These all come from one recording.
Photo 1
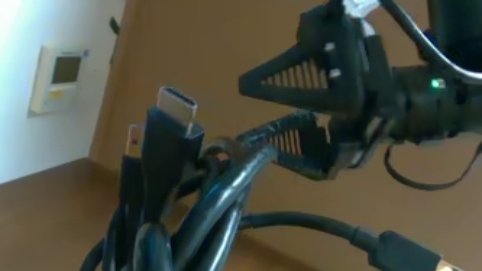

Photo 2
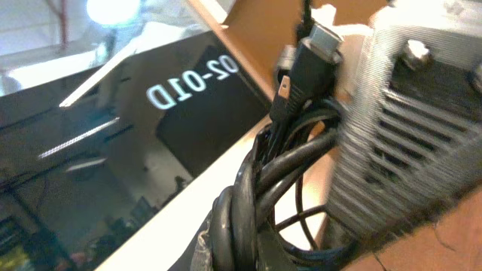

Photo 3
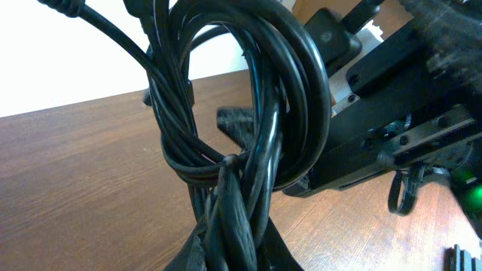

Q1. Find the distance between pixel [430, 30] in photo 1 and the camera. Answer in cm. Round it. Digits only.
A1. 40

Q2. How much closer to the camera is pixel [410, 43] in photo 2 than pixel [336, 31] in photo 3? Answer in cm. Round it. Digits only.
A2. 10

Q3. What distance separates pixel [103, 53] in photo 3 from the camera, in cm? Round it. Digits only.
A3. 51

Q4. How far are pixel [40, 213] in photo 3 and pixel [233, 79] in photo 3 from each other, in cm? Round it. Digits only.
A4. 63

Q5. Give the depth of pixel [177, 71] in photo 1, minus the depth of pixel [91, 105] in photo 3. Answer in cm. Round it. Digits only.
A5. 44

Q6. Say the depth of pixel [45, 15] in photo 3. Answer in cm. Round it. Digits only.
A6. 40

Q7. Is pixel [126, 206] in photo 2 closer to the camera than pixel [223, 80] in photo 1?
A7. Yes.

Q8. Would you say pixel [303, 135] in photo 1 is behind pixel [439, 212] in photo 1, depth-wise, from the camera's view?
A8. No.

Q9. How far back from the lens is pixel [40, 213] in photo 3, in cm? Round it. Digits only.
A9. 34

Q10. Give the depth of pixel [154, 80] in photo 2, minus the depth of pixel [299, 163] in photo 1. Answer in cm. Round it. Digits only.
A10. 36

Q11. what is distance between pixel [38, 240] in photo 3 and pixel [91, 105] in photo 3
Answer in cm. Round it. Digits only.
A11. 31

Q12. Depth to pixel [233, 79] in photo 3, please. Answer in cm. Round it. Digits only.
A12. 83

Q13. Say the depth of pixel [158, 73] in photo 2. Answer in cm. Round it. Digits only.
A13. 79

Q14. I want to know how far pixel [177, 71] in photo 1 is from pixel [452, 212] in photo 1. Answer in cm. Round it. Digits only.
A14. 57

